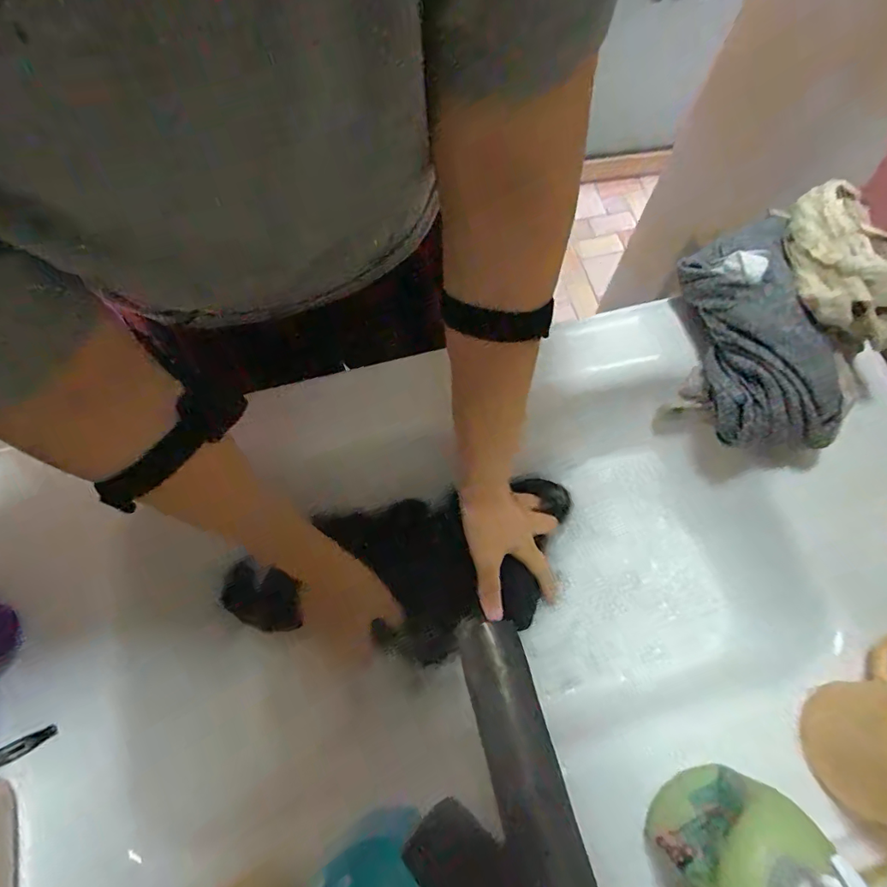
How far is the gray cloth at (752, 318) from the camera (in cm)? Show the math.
Edges: (748, 225), (814, 449)
True span ~ 20.5 cm
Span in pixels = sqrt((814 - 748)**2 + (449 - 225)**2) = 234 px
Focal length ~ 490 px
Distance from the camera = focal length * true span / span in pixels = 490 * 20.5 / 234 = 42.9 cm
